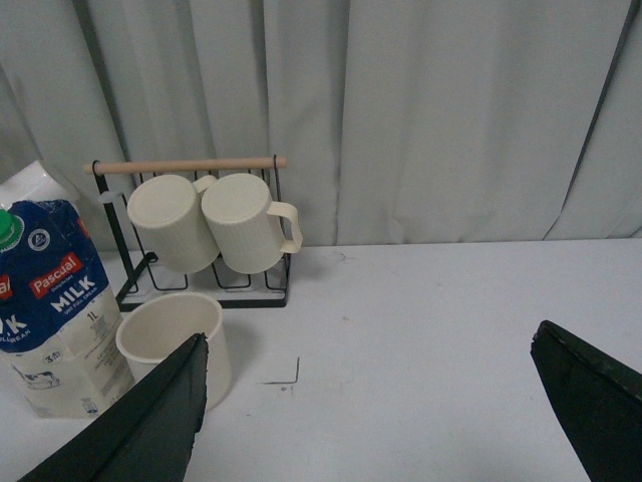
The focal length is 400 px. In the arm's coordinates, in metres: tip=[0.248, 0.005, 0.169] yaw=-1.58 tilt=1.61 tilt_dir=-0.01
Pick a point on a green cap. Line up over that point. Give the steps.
Green cap: pixel (12, 228)
Where the gripper would land: below the picture
Error right in the picture: about -0.226 m
Error up in the picture: about 0.170 m
Picture right, in the arm's axes = (cos(yaw), sin(yaw)) = (cos(-1.58), sin(-1.58)) = (-0.009, -1.000)
Picture up, in the arm's axes = (-sin(yaw), cos(yaw)) = (1.000, -0.009)
Move = error right * picture right + error up * picture up = -0.226 * (-0.009, -1.000) + 0.170 * (1.000, -0.009) = (0.172, 0.224) m
New position = tip + move = (0.248, 0.005) + (0.172, 0.224) = (0.420, 0.229) m
Distance to move = sqrt(0.172^2 + 0.224^2) = 0.282 m
Lined up before the move (within 0.02 m)? 0.282 >= 0.02, so no
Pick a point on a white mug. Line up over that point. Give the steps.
White mug: pixel (164, 206)
Where the gripper would land: below the picture
Error right in the picture: about -0.180 m
Error up in the picture: about 0.317 m
Picture right, in the arm's axes = (cos(yaw), sin(yaw)) = (cos(-1.58), sin(-1.58)) = (-0.009, -1.000)
Picture up, in the arm's axes = (-sin(yaw), cos(yaw)) = (1.000, -0.009)
Move = error right * picture right + error up * picture up = -0.180 * (-0.009, -1.000) + 0.317 * (1.000, -0.009) = (0.319, 0.177) m
New position = tip + move = (0.248, 0.005) + (0.319, 0.177) = (0.567, 0.182) m
Distance to move = sqrt(0.319^2 + 0.177^2) = 0.365 m
Lined up before the move (within 0.02 m)? 0.365 >= 0.02, so no
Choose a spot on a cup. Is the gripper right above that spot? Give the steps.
Cup: pixel (242, 213)
Where the gripper would land: below the picture
Error right in the picture: about -0.096 m
Error up in the picture: about 0.310 m
Picture right, in the arm's axes = (cos(yaw), sin(yaw)) = (cos(-1.58), sin(-1.58)) = (-0.009, -1.000)
Picture up, in the arm's axes = (-sin(yaw), cos(yaw)) = (1.000, -0.009)
Move = error right * picture right + error up * picture up = -0.096 * (-0.009, -1.000) + 0.310 * (1.000, -0.009) = (0.311, 0.093) m
New position = tip + move = (0.248, 0.005) + (0.311, 0.093) = (0.559, 0.098) m
Distance to move = sqrt(0.311^2 + 0.093^2) = 0.325 m
Lined up (within 0.02 m)? 0.325 >= 0.02, so no
